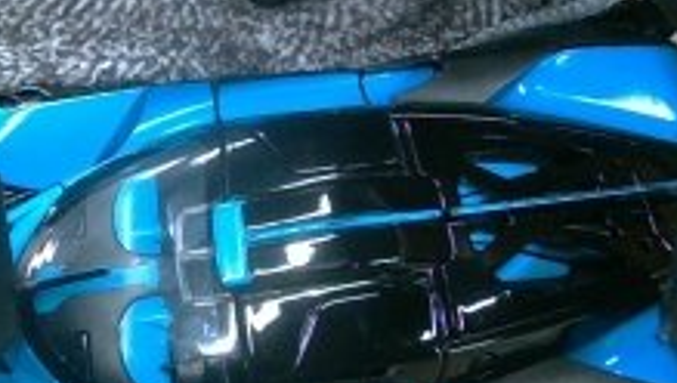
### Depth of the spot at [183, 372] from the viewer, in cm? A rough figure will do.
9 cm.

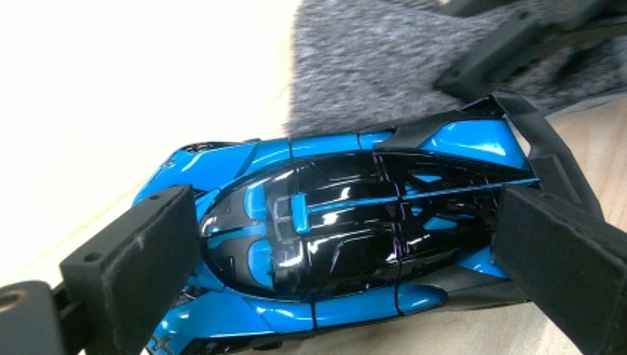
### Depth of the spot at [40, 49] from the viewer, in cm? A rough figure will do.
16 cm.

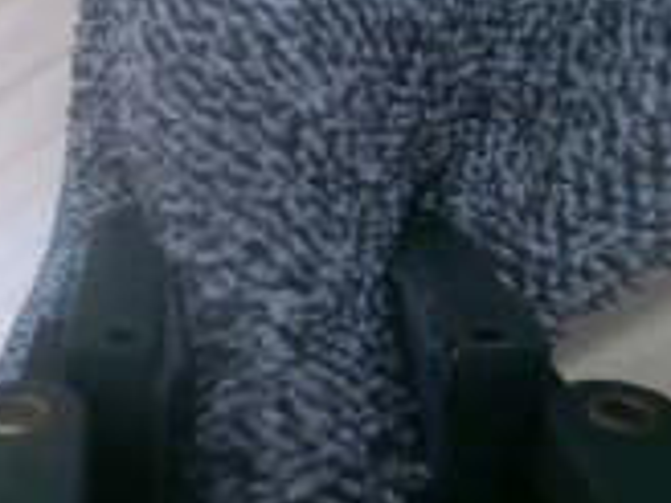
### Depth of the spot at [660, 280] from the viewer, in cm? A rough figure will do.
13 cm.

